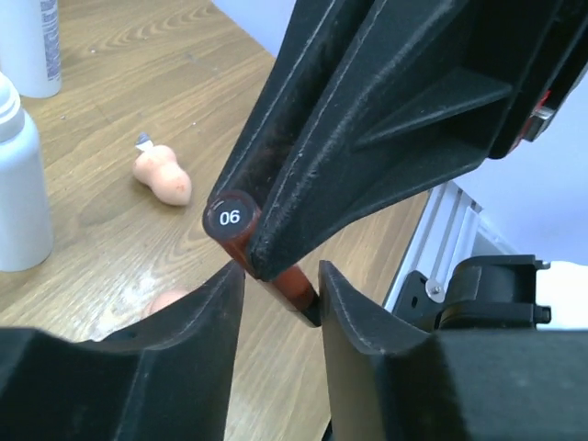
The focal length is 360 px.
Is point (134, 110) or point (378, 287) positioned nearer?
point (134, 110)

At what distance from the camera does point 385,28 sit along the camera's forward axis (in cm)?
7.0

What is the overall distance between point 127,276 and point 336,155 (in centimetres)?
25.2

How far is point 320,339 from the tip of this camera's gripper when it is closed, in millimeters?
203

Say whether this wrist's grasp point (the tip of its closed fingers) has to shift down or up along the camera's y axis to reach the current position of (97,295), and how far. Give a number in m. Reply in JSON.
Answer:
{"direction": "down", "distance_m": 0.033}

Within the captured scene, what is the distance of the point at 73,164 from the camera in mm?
302

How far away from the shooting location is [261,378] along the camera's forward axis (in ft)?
0.948

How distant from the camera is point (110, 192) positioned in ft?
1.003

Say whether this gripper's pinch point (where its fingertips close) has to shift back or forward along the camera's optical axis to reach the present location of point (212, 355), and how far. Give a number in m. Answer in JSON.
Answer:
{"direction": "back", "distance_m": 0.062}

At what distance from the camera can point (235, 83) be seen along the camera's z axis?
453 millimetres

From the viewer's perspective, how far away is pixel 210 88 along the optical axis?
425mm

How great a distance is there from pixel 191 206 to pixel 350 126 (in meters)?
0.284

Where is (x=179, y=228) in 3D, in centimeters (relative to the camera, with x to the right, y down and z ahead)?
(-10.4, 0.3, 31.9)

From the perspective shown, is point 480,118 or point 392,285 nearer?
point 480,118

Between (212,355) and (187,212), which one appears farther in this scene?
(187,212)

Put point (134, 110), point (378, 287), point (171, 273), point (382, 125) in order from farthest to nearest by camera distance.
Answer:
point (378, 287), point (134, 110), point (171, 273), point (382, 125)

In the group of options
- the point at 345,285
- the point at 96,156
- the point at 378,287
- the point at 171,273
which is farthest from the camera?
the point at 378,287

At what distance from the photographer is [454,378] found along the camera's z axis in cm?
3.1

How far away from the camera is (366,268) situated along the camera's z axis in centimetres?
40.1

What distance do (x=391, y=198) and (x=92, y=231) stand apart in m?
0.262

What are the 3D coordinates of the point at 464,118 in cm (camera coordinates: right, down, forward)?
(4.9, -3.1, 10.4)

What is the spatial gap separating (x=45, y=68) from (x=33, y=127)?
17.1 cm

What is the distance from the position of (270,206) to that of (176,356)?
3.5cm

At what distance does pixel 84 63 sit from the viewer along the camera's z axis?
359 millimetres

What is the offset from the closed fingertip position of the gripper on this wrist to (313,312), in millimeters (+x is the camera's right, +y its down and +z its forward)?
(13, 15, -9)

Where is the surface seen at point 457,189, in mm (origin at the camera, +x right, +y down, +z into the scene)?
(258, -56, 571)

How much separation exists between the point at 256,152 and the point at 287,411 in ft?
0.857
